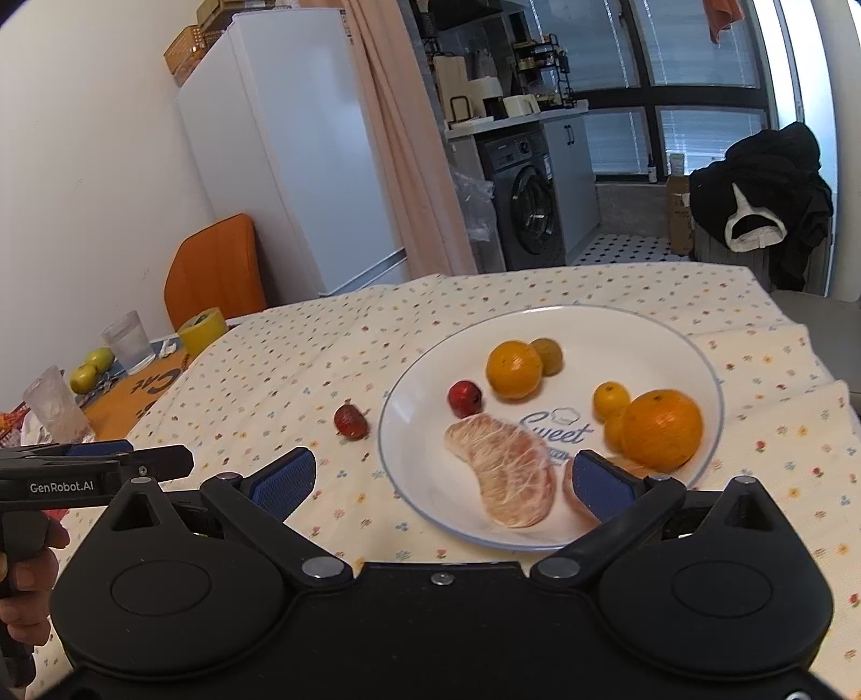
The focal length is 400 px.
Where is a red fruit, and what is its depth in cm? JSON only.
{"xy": [464, 397], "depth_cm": 27.1}
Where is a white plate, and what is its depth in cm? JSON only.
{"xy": [635, 351], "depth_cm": 26.3}
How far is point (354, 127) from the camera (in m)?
1.030
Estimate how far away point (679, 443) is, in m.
0.166
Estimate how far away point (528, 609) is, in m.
0.048
